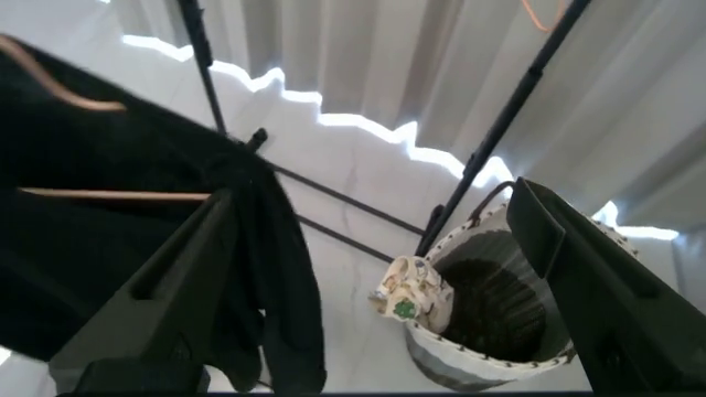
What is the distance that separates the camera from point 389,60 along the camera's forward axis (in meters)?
1.203

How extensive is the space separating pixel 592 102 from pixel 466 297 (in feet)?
2.262

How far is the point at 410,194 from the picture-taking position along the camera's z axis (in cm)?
129.0

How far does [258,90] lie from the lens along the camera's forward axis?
4.797ft

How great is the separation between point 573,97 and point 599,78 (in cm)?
8.2

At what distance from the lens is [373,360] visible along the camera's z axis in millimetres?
1012

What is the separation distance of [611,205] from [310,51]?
4.112 feet

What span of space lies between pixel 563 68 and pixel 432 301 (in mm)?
763

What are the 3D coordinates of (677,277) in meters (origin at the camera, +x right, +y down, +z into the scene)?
(1.169, 0.283, 1.260)

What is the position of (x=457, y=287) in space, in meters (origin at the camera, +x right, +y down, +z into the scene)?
(0.320, 0.269, 1.078)

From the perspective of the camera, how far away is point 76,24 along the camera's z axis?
5.055 ft

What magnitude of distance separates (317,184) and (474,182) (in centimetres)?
57.7

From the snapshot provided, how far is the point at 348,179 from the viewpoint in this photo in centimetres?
130.5

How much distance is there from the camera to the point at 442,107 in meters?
1.235

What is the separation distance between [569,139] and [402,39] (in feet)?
2.078

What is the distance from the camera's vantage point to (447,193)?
4.256 ft

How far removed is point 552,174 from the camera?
1281 mm

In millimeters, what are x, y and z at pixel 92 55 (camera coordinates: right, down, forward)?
(-1082, -596, 1466)

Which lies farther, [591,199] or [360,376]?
[591,199]

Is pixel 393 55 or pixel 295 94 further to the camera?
pixel 295 94

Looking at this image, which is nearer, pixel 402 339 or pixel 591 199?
pixel 402 339
